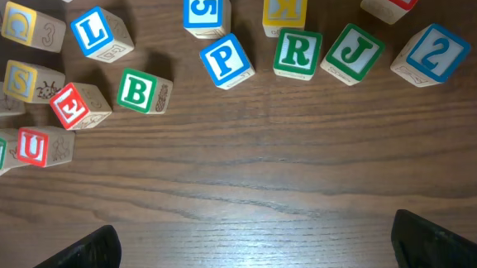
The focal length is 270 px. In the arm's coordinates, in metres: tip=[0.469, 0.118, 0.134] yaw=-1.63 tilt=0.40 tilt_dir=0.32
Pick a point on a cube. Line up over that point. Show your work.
Cube: at (436, 50)
Where the gripper would land: (272, 174)
Error right in the picture: about 0.109 m
Error up in the picture: about 0.091 m
Picture right, in the arm's axes = (cos(yaw), sin(yaw)) = (cos(-1.63), sin(-1.63)) = (-0.059, -0.998)
Picture up, in the arm's axes = (-sin(yaw), cos(yaw)) = (0.998, -0.059)
Move = error right * picture right + error up * picture up = 0.109 * (-0.059, -0.998) + 0.091 * (0.998, -0.059) = (0.084, -0.114) m
Goal = tip + move = (0.469, 0.118) + (0.084, -0.114) = (0.553, 0.004) m
Length of the move = sqrt(0.084^2 + (-0.114)^2) = 0.142 m
Lined up to begin with (within 0.02 m)? 0.142 >= 0.02, so no
